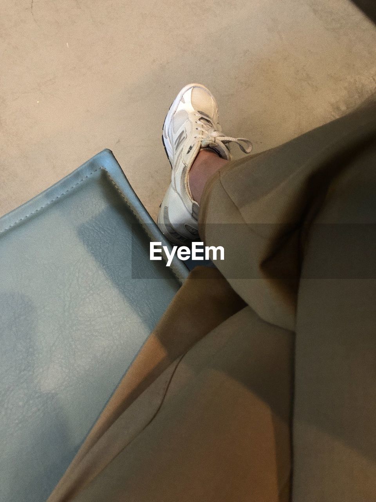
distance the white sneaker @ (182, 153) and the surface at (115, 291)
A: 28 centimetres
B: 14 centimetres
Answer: A
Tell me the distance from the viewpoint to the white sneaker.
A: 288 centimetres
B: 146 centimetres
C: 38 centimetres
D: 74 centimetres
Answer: D
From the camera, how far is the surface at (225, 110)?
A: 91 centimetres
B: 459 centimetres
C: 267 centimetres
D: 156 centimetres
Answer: A
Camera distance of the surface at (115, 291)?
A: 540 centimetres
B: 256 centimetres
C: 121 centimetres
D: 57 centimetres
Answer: D
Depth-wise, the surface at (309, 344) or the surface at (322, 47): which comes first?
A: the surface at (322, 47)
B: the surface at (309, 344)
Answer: B
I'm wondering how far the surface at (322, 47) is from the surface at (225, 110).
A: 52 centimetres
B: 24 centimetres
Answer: B
